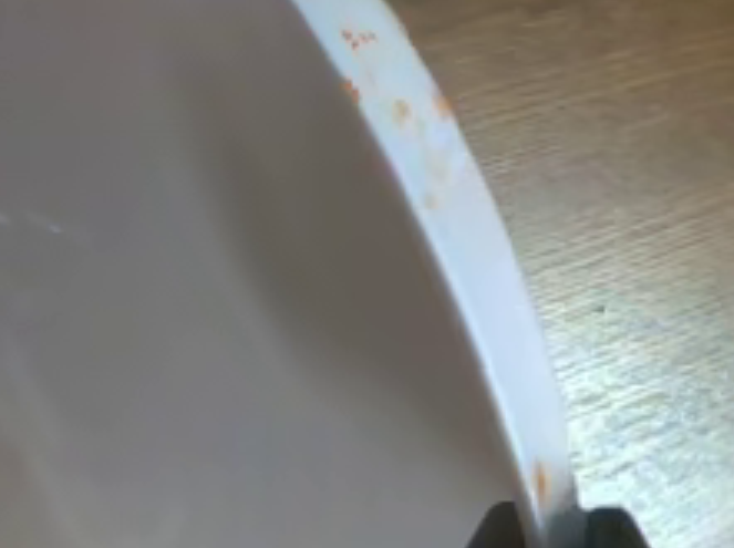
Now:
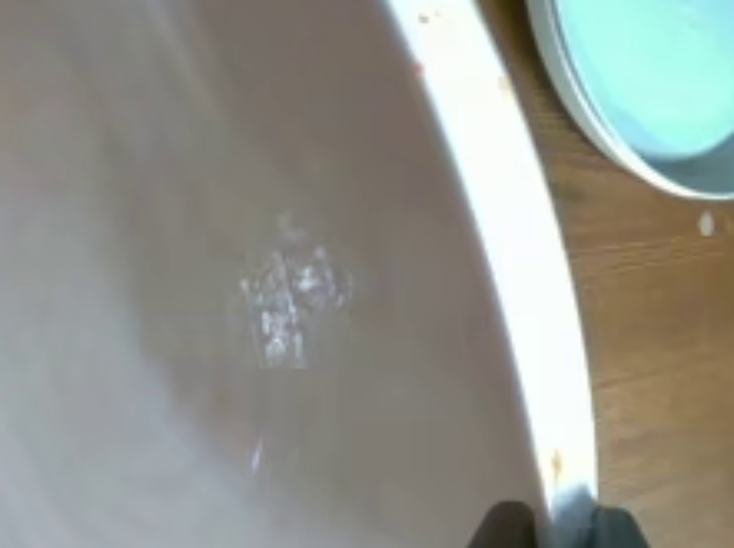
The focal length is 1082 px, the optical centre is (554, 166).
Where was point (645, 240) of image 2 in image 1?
out of view
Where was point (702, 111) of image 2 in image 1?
out of view
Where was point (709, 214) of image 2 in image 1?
out of view
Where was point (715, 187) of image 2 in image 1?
out of view
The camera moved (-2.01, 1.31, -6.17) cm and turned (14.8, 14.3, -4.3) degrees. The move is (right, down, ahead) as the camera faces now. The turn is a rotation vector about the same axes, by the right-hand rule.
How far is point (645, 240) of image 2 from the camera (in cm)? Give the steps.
Match in image 1: out of view, so can't triangulate
Depth by eye ~ 45.6 cm
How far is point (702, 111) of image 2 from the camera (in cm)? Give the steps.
Match in image 1: out of view, so can't triangulate
Depth by eye ~ 47.8 cm
